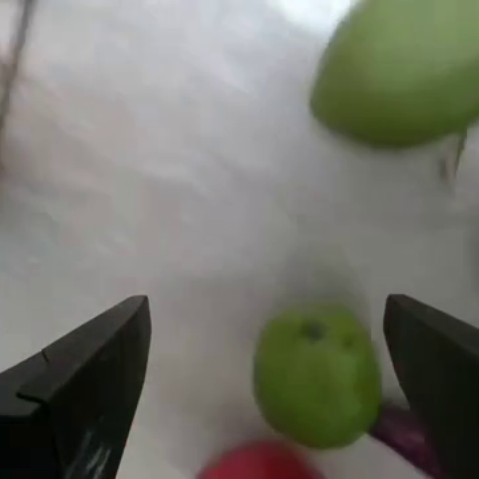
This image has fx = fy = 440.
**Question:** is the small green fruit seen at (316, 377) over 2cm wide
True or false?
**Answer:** True.

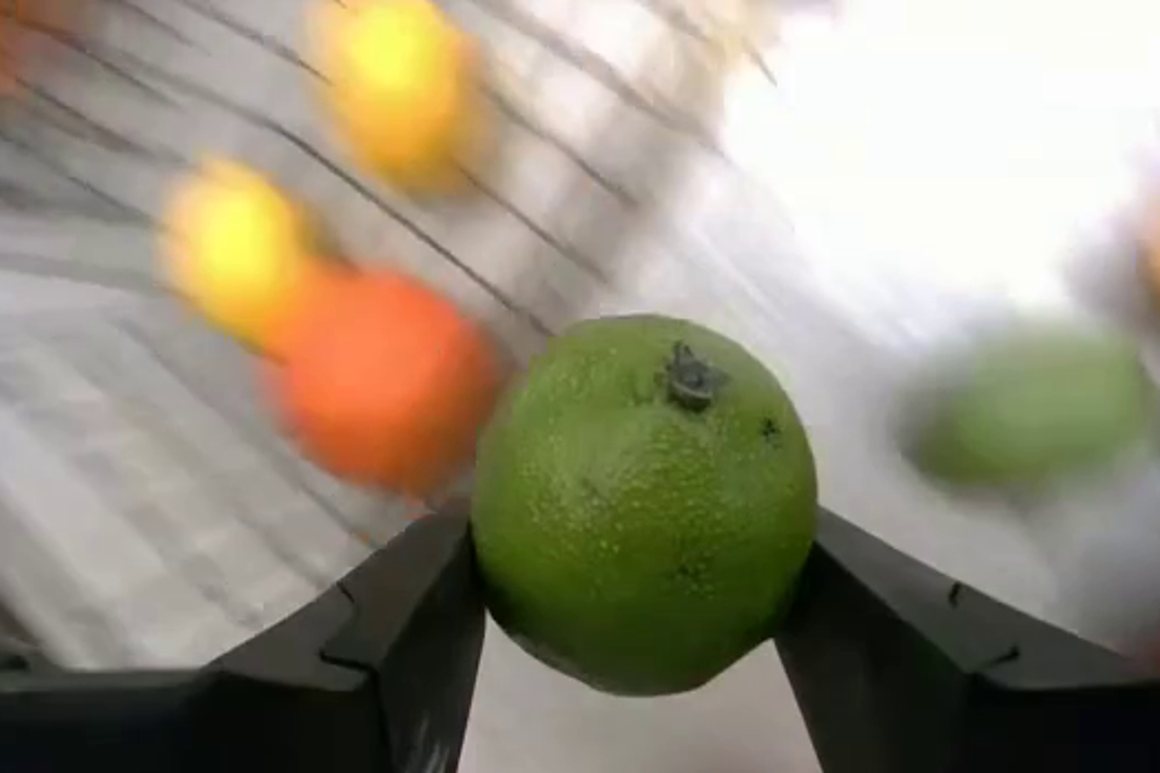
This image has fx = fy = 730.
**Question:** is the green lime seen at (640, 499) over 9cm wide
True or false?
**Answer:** False.

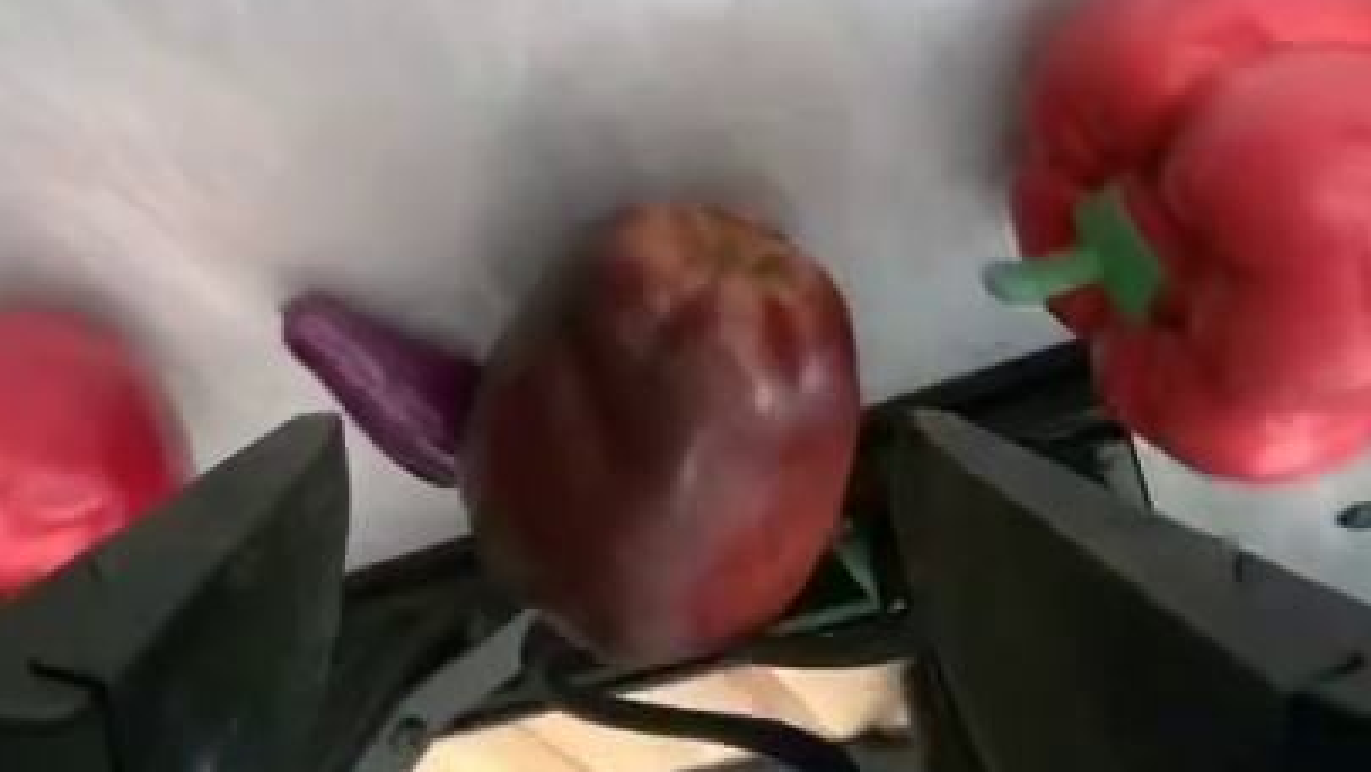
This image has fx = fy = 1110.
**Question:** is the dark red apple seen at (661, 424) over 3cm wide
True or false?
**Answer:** True.

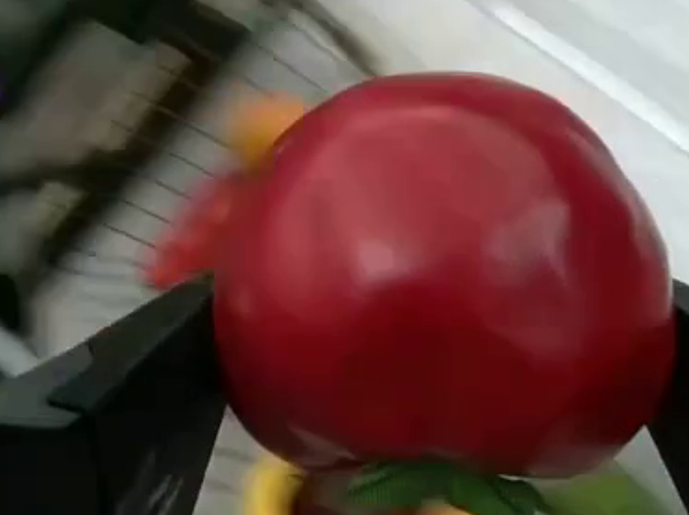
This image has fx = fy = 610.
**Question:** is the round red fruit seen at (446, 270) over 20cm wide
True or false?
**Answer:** False.

